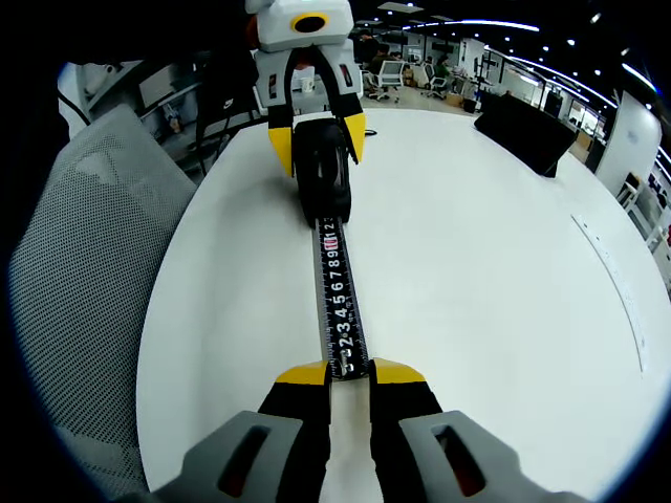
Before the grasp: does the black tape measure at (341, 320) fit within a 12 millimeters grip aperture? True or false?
False.

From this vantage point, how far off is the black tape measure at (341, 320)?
Around 135 millimeters.

